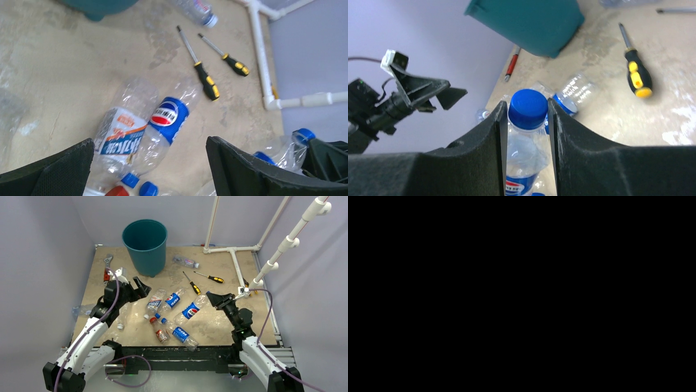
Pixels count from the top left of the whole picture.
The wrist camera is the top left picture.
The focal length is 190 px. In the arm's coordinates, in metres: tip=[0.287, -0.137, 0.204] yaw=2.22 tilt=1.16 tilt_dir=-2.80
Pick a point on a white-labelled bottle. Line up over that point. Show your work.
White-labelled bottle: pixel (121, 133)
Spot straight below the gripper: (99, 144)
Gap right in the picture ≈ 0.028 m
Gap up in the picture ≈ 0.015 m
Picture right, in the arm's axes = (cos(yaw), sin(yaw)) = (cos(2.22), sin(2.22)) = (-0.605, 0.797)
Picture up, in the arm's axes = (-sin(yaw), cos(yaw)) = (-0.797, -0.605)
Move = gap right × picture right + gap up × picture up = 0.028 × (-0.605, 0.797) + 0.015 × (-0.797, -0.605) = (-0.029, 0.013) m
New position = tip + move = (0.287, -0.137) + (-0.029, 0.013) = (0.258, -0.124) m
Length of the move = √((-0.029)² + 0.013²) = 0.032 m
Lined up before the move (within 0.02 m)? 0.032 ≥ 0.02, so no
